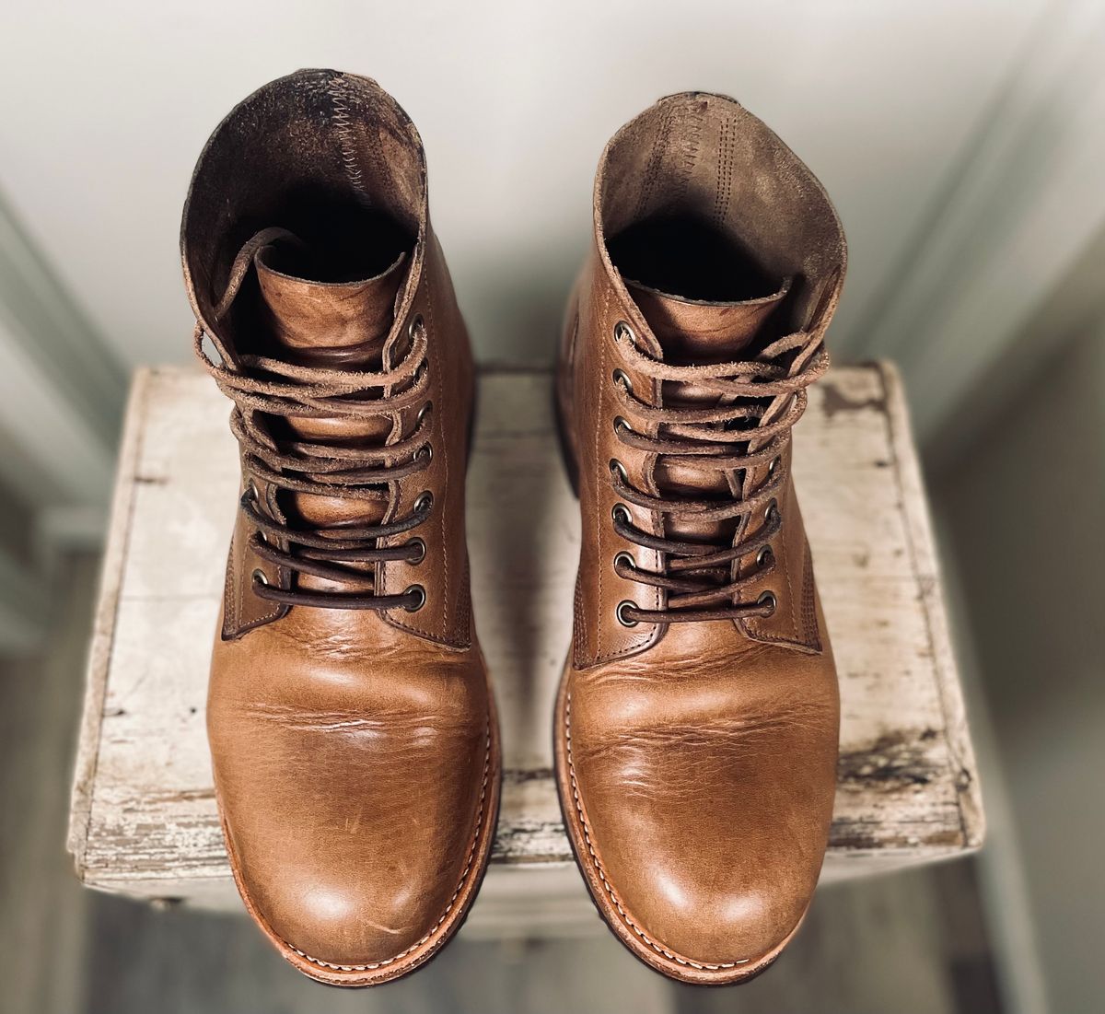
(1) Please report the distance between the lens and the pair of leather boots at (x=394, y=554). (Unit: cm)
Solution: 42.9cm
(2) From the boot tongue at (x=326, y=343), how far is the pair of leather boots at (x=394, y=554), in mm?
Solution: 79mm
